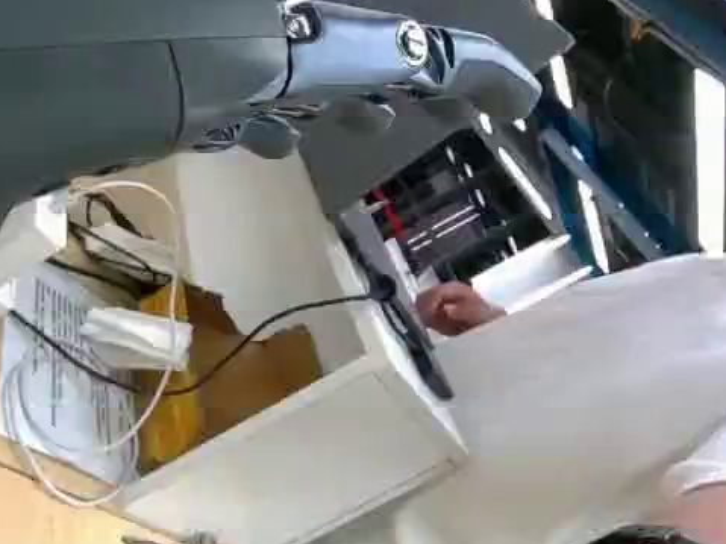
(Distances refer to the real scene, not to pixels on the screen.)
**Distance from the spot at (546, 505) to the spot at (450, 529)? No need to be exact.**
10 centimeters

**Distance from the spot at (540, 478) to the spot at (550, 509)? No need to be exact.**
3 centimeters

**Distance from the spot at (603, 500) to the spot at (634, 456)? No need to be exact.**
5 centimeters

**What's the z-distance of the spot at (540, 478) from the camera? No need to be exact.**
65 centimeters

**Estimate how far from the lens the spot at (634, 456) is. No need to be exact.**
62 centimeters

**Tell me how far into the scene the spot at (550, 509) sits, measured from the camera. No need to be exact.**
64 centimeters

